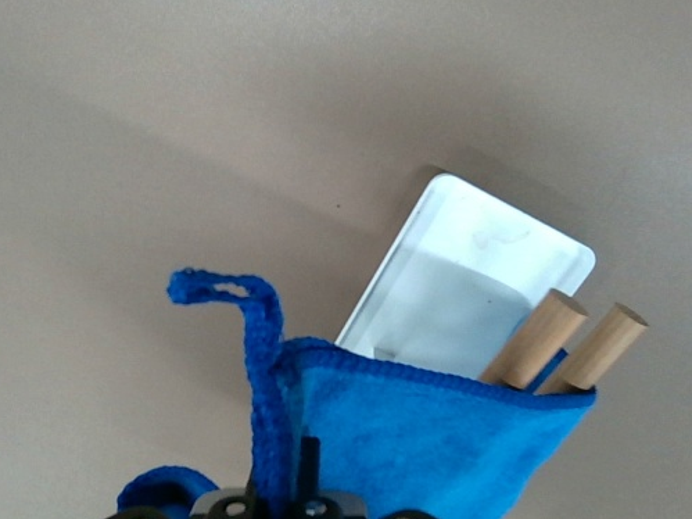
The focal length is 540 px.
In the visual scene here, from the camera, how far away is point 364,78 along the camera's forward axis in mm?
294

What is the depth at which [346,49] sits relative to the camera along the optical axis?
11.41 inches

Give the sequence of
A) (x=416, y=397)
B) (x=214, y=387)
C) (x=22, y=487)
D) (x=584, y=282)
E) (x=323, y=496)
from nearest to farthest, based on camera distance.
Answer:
(x=323, y=496) < (x=416, y=397) < (x=584, y=282) < (x=214, y=387) < (x=22, y=487)

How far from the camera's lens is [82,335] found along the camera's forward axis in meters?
0.355

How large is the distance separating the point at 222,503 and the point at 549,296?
13.0 cm

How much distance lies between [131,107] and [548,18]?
0.228 metres

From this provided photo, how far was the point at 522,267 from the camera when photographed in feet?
1.053

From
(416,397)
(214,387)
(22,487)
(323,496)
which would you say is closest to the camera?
(323,496)

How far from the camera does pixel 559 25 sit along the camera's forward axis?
0.283m

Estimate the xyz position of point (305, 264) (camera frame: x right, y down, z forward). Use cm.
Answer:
(-2.5, 0.3, 33.2)

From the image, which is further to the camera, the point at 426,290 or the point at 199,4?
the point at 426,290

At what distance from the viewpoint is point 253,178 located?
31.5cm

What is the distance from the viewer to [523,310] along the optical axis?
0.331 m

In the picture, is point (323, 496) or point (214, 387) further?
point (214, 387)

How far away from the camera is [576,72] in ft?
0.954

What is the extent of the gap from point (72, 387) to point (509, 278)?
1.006 ft

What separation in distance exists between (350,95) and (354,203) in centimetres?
6.0

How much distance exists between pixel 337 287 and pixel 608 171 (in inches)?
6.62

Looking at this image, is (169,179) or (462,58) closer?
(462,58)

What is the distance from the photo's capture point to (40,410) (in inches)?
14.87

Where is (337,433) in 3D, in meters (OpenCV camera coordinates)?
(-0.003, 0.052, 0.158)

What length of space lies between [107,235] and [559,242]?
0.272 metres

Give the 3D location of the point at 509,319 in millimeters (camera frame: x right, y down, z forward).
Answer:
(100, 37, 333)
